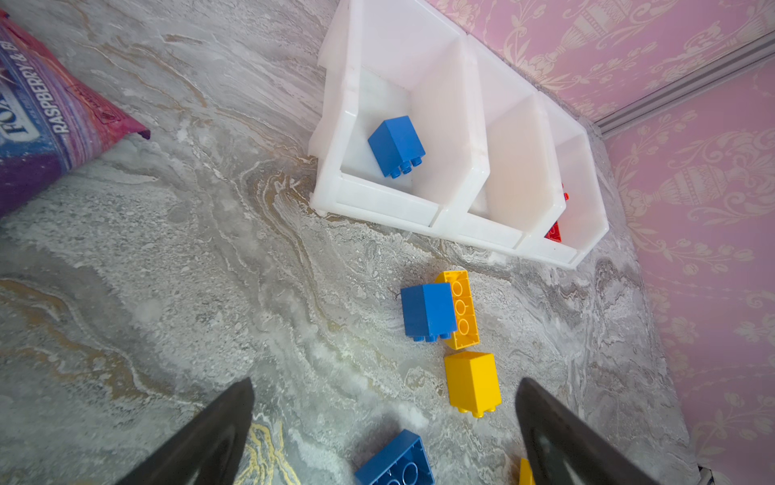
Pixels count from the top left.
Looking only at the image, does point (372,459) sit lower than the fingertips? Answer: Yes.
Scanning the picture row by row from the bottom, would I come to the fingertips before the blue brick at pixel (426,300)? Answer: Yes.
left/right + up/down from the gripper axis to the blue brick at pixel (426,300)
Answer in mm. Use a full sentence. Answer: The sideways and vertical offset from the gripper's axis to the blue brick at pixel (426,300) is 34 millimetres right and 53 millimetres down.
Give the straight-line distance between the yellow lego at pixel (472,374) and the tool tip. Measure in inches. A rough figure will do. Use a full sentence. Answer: From the fingertips, the distance to the yellow lego at pixel (472,374) comes to 6 inches.
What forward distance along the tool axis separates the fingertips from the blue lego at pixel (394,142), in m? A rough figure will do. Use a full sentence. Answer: The along-axis distance from the fingertips to the blue lego at pixel (394,142) works out to 0.19 metres.
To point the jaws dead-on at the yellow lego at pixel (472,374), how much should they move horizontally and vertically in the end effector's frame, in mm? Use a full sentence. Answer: To center the yellow lego at pixel (472,374) on the tool axis, the gripper moves 73 millimetres right and 109 millimetres down.
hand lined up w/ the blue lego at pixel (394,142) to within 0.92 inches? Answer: No.
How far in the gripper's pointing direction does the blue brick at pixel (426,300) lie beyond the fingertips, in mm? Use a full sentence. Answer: To be level with the blue brick at pixel (426,300), the gripper must still advance 112 millimetres.
